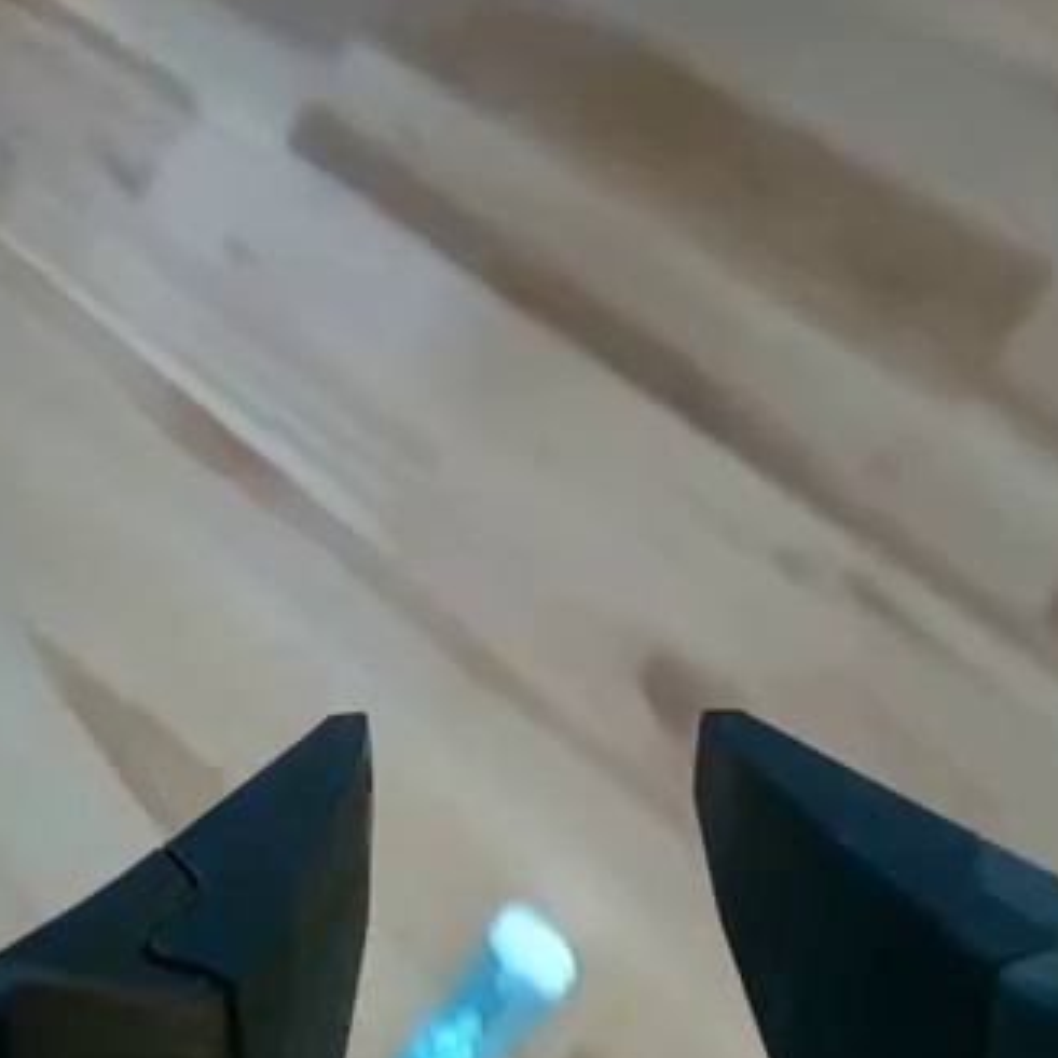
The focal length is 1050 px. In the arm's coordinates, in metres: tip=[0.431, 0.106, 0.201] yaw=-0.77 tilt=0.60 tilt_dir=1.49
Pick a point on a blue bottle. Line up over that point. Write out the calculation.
Blue bottle: pixel (512, 988)
Where the gripper would land: (779, 701)
Error right in the image ≈ -0.076 m
Error up in the image ≈ -0.084 m
Image right, in the arm's axes = (cos(yaw), sin(yaw)) = (cos(-0.77), sin(-0.77)) = (0.718, -0.696)
Image up, in the arm's axes = (-sin(yaw), cos(yaw)) = (0.696, 0.718)
Move = error right × image right + error up × image up = -0.076 × (0.718, -0.696) + (-0.084) × (0.696, 0.718) = (-0.113, -0.007) m
Target = tip + move = (0.431, 0.106) + (-0.113, -0.007) = (0.318, 0.099) m
Length of the move = √((-0.113)² + (-0.007)²) = 0.113 m
Lined up already (within 0.02 m)? 0.113 ≥ 0.02, so no
